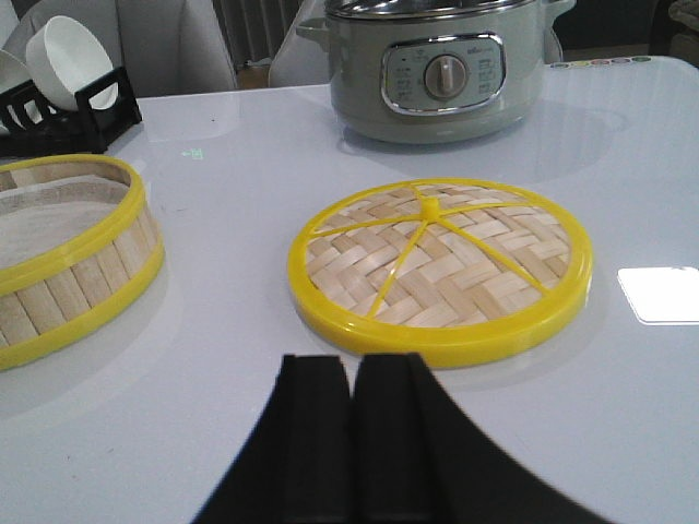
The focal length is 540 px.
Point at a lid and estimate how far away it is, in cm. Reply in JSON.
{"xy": [437, 268], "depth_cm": 35.7}
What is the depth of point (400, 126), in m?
0.567
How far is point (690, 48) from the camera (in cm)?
140.9
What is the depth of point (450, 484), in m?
0.070
